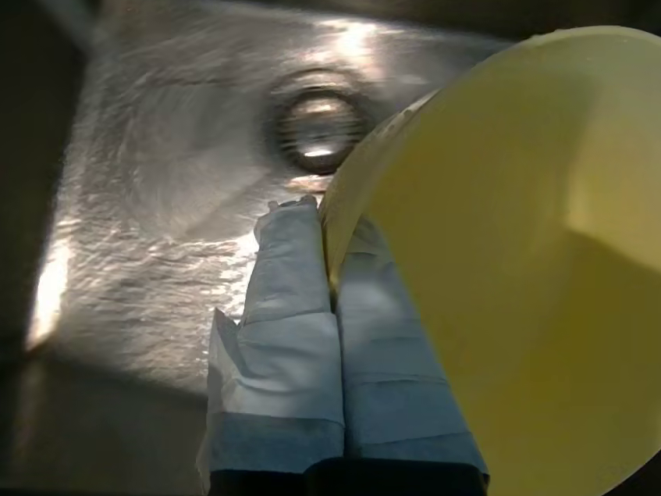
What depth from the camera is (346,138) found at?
476mm

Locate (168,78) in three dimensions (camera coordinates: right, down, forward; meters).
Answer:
(-0.162, -0.169, 0.485)

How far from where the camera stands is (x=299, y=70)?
0.483 meters

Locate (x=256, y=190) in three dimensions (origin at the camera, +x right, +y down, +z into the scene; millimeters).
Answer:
(-72, -55, 474)

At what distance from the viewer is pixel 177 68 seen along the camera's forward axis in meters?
0.486

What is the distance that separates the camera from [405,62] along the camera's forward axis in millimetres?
483

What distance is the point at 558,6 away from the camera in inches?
16.57

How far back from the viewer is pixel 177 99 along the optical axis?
48.4 cm

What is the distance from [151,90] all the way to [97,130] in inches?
2.66

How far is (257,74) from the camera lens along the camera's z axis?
484 mm

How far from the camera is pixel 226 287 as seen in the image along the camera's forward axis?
0.466 m

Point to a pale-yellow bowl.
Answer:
(552, 260)
